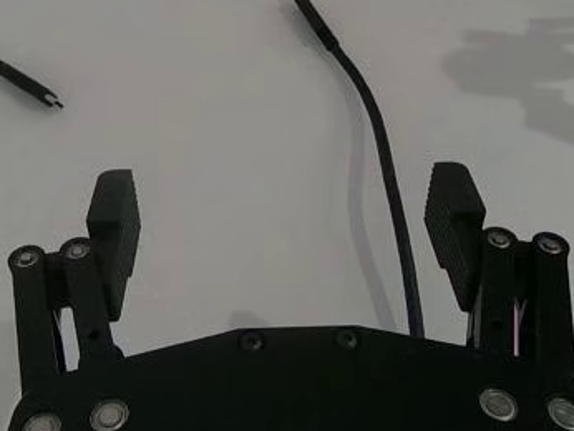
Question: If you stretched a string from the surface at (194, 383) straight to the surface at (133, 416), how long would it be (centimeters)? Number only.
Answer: 1.2

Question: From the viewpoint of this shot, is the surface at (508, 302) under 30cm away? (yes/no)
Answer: Yes

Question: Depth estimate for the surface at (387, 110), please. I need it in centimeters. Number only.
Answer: 28.5

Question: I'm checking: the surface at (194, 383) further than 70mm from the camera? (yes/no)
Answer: Yes

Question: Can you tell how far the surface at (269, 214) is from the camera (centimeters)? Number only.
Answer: 26.2

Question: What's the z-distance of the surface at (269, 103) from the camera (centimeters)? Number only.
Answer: 28.7

